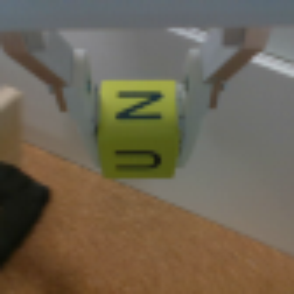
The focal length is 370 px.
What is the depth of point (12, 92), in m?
0.337
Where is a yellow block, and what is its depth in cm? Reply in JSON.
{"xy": [138, 134], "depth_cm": 17.4}
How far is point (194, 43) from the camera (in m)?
0.317
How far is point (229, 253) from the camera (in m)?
0.413
